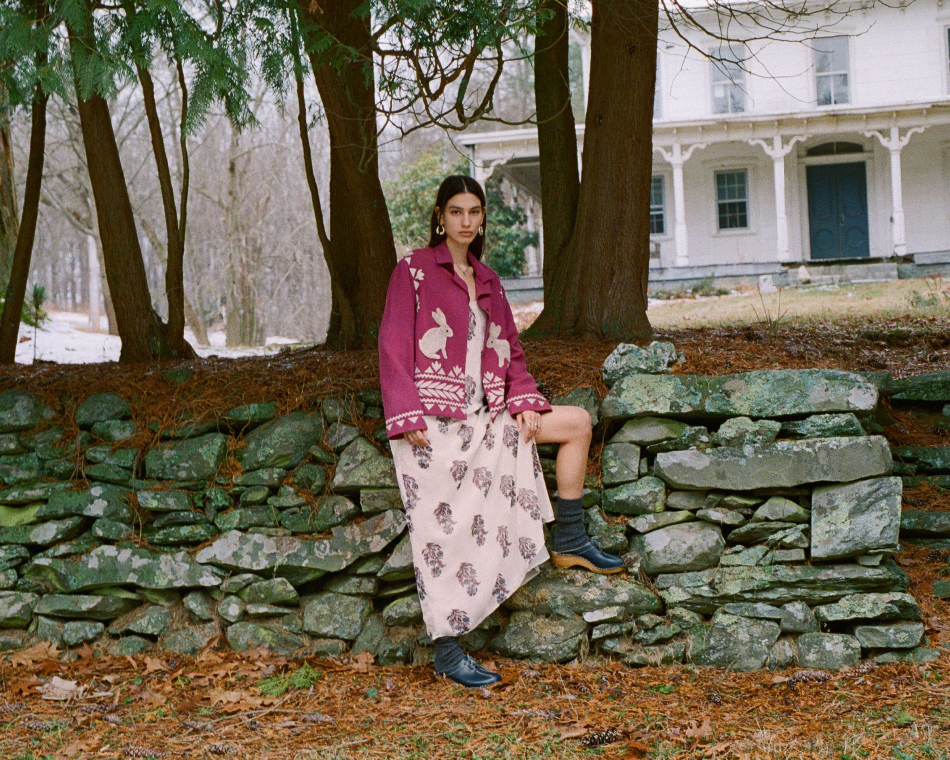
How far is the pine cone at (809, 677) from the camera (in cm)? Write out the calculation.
Edge pixels: (787, 682), (832, 674)
Physical size ≈ 17.3 cm
Size in pixels = √((832 − 787)² + (682 − 674)²) = 46 px
Focal length ≈ 900 px
Distance = focal length × physical size ÷ size in pixels = 900 × 17.3 ÷ 46 = 338.5 cm
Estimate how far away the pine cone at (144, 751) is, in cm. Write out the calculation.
Edge pixels: (122, 751), (161, 753)
Physical size ≈ 13.1 cm
Size in pixels = √((161 − 122)² + (753 − 751)²) = 39 px
Distance = focal length × physical size ÷ size in pixels = 900 × 13.1 ÷ 39 = 302.3 cm
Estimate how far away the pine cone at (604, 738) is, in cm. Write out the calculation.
Edge pixels: (580, 740), (622, 735)
Physical size ≈ 13.9 cm
Size in pixels = √((622 − 580)² + (740 − 735)²) = 42 px
Distance = focal length × physical size ÷ size in pixels = 900 × 13.9 ÷ 42 = 297.9 cm
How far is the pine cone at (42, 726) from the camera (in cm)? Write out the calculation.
Edge pixels: (25, 726), (59, 726)
Physical size ≈ 12.2 cm
Size in pixels = 59 − 25 = 34 px
Distance = focal length × physical size ÷ size in pixels = 900 × 12.2 ÷ 34 = 322.9 cm
